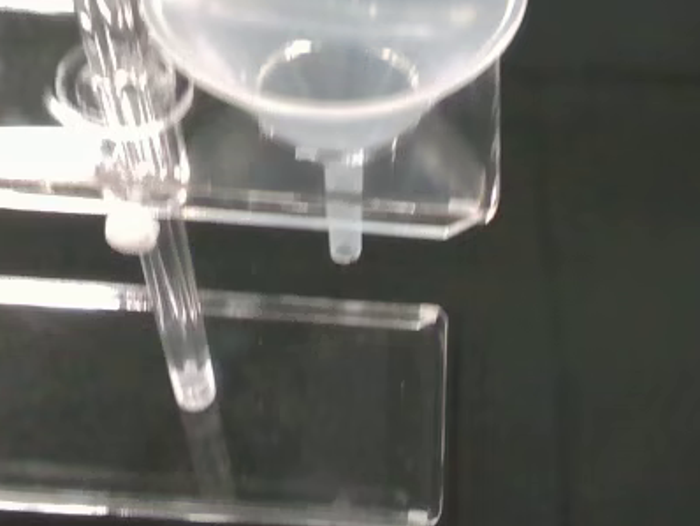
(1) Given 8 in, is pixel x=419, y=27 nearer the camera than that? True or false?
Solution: False
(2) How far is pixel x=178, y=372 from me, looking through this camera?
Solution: Approximately 16.0 in
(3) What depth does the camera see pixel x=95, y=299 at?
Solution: Approximately 18.3 in
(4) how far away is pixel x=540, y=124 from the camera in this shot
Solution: Approximately 21.0 in
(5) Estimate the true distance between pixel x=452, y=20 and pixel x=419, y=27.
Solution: Approximately 0.5 in
